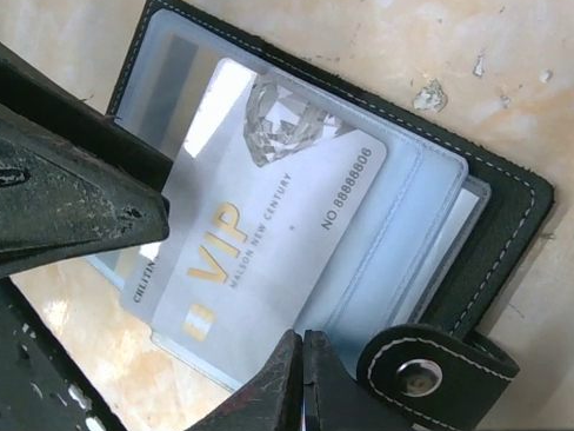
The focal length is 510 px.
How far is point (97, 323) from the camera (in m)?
0.213
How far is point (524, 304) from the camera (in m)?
0.126
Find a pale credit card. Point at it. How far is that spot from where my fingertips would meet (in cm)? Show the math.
Where the fingertips would meet: at (307, 340), depth ≈ 14.9 cm
Pale credit card: at (278, 166), depth ≈ 14.1 cm
Forward = object depth - fingertip depth = 14.1 - 14.9 = -0.8 cm
Right of the fingertips ≈ -0.8 cm
Down from the fingertips ≈ -4.9 cm
Total distance = √(forward² + right² + down²) = √((-0.8)² + (-0.8)² + (-4.9)²) = 5.0 cm
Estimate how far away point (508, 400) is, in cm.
12.8
